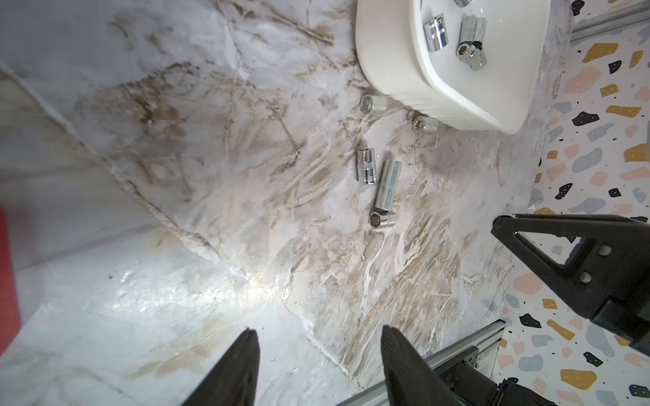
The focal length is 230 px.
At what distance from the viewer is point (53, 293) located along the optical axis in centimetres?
11.2

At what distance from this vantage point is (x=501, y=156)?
41.0cm

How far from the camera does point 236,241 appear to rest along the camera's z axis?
6.29 inches

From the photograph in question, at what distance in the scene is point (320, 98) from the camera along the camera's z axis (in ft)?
0.586

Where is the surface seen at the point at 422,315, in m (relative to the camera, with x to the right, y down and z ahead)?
(0.150, 0.145, 0.339)

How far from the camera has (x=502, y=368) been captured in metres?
0.627

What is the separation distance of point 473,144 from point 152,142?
1.286 ft

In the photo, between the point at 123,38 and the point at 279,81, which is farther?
the point at 279,81

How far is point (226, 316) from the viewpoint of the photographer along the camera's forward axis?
0.543ft

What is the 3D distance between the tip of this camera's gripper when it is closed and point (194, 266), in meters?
0.098

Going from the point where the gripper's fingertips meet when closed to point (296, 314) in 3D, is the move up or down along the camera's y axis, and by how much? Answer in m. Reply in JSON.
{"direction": "down", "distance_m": 0.035}

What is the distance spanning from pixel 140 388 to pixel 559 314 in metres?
0.815

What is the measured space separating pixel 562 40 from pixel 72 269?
83.6 cm

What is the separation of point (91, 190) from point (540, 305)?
85.0 centimetres

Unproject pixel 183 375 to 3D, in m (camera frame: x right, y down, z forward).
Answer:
(-0.094, 0.104, 0.154)

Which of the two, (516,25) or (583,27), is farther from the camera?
(583,27)

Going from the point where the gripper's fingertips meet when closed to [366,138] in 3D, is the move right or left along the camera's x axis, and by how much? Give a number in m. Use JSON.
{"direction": "right", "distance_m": 0.042}

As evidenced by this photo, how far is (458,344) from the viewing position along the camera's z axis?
1.437 feet

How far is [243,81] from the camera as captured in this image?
145mm

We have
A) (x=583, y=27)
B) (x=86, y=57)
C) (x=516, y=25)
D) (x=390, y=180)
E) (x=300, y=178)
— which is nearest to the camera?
(x=86, y=57)

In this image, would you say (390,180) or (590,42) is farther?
(590,42)

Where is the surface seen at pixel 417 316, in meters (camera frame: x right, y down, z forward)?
(0.138, 0.142, 0.329)

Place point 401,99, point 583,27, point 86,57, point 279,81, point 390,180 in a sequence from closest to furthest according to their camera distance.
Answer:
point 86,57
point 279,81
point 401,99
point 390,180
point 583,27

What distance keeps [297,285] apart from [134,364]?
11.3 cm

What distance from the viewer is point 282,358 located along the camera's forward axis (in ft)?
0.658

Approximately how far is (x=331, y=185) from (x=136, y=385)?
182 mm

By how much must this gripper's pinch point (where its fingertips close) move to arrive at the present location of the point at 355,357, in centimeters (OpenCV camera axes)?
(3.9, 10.7, 16.6)
